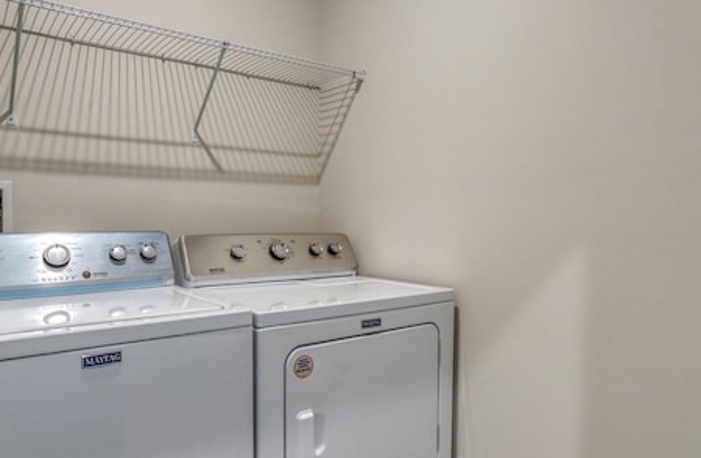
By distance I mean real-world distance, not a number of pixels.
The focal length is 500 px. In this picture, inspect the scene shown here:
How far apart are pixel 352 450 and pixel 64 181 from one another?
4.34 ft

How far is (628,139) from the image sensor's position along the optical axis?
49.8 inches

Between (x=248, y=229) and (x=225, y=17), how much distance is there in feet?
2.91

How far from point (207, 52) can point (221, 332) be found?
1271 millimetres

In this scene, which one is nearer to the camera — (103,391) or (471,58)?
(103,391)

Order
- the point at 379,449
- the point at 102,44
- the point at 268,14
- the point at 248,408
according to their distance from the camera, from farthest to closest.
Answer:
1. the point at 268,14
2. the point at 102,44
3. the point at 379,449
4. the point at 248,408

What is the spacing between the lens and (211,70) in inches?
81.2

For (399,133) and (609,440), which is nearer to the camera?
(609,440)

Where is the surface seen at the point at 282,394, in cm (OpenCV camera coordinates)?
(-17, 43, 127)

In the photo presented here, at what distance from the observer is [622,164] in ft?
4.19

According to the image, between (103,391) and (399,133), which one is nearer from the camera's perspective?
(103,391)

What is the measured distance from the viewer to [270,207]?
7.39ft

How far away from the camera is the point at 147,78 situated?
191cm

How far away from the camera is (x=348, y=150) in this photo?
2212mm

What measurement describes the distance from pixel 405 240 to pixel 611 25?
970mm

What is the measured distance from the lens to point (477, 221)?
1.64 m

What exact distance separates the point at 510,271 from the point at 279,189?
116 cm

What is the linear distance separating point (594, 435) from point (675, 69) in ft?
3.16

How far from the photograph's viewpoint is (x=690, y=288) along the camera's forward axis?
1.15 meters

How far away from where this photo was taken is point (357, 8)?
2154 millimetres

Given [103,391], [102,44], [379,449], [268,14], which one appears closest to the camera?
[103,391]

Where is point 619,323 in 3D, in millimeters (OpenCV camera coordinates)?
(705, 248, 1275)

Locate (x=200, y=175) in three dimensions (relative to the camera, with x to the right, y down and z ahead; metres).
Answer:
(-0.61, -0.22, 2.05)
